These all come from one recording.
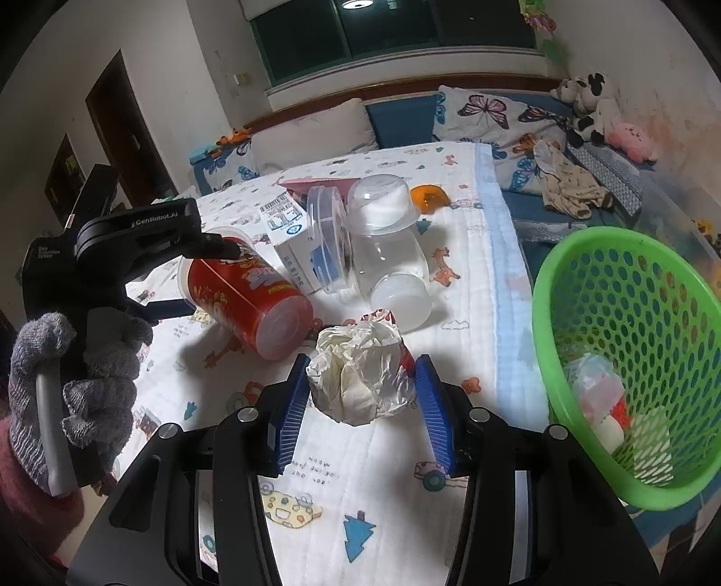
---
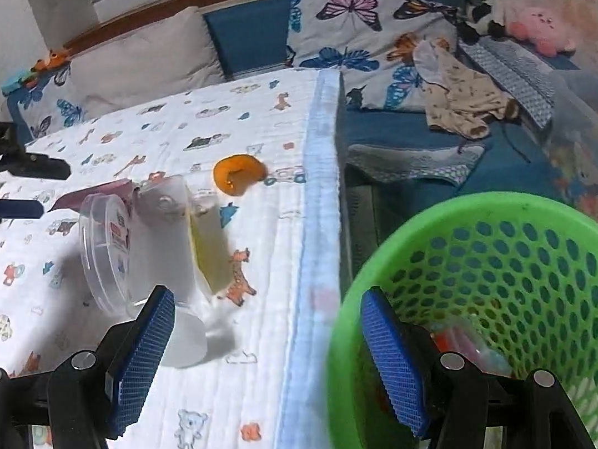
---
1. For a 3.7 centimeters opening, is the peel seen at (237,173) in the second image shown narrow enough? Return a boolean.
false
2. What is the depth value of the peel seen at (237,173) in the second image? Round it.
32 centimeters or so.
